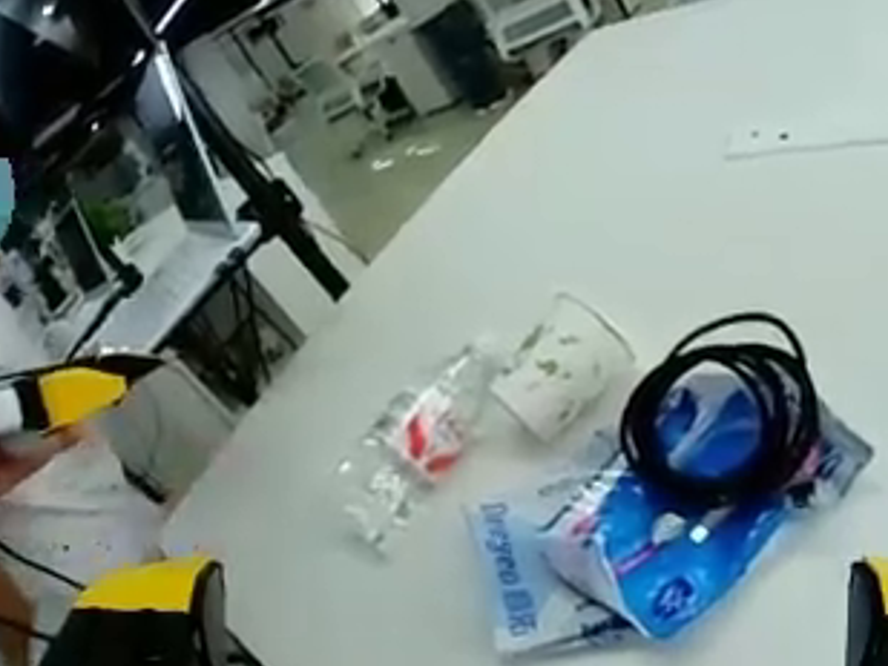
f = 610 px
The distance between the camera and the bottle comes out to 40 cm.
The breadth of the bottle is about 6 cm.
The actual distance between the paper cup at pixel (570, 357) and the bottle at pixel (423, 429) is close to 11 cm.
